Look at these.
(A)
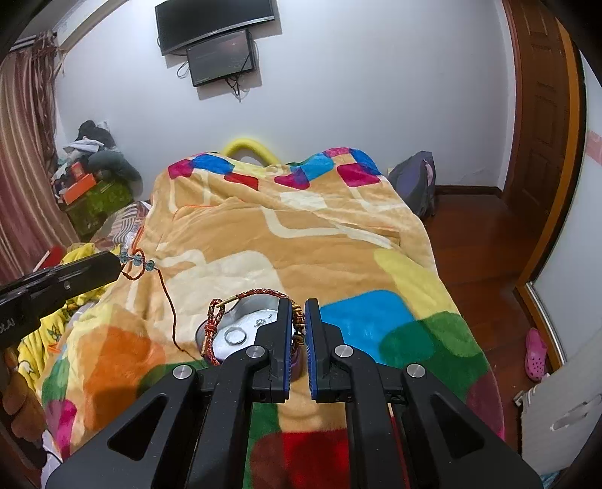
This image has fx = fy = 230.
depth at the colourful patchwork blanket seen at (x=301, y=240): 348 millimetres
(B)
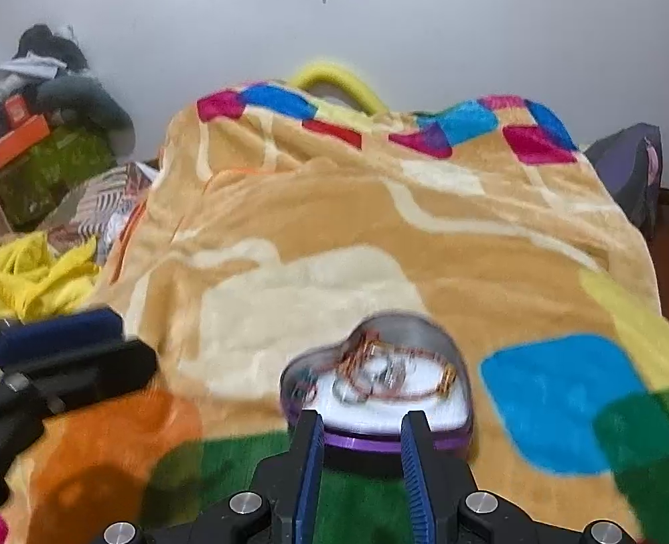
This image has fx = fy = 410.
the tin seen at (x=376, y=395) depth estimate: 212 millimetres
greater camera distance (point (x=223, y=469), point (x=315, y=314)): point (x=315, y=314)
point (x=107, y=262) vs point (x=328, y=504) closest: point (x=328, y=504)
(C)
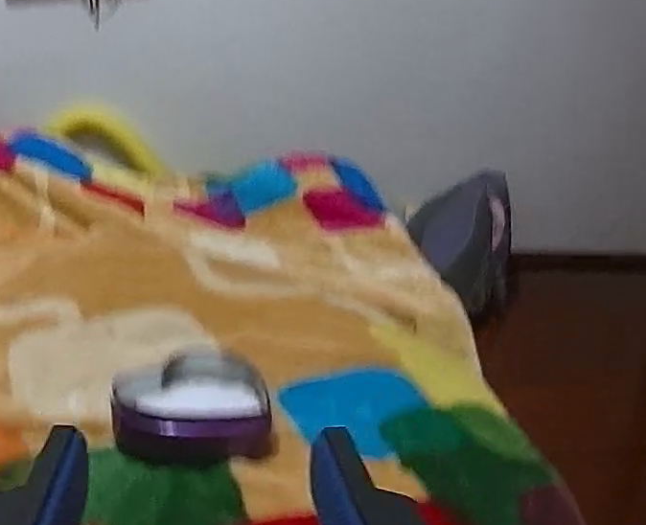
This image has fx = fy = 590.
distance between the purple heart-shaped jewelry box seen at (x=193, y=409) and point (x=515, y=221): 1773 millimetres
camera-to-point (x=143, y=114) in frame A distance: 1198 millimetres
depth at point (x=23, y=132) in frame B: 1207 millimetres
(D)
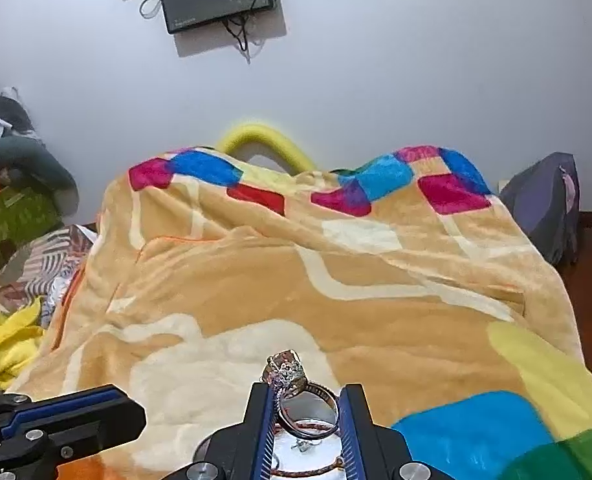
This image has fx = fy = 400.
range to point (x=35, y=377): 345 millimetres
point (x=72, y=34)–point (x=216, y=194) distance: 1342 millimetres
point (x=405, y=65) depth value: 1315 millimetres
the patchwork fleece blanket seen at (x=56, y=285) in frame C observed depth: 513 millimetres
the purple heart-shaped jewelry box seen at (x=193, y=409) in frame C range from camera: 365 millimetres
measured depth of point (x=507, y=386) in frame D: 239 millimetres
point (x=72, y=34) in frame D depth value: 1352 millimetres
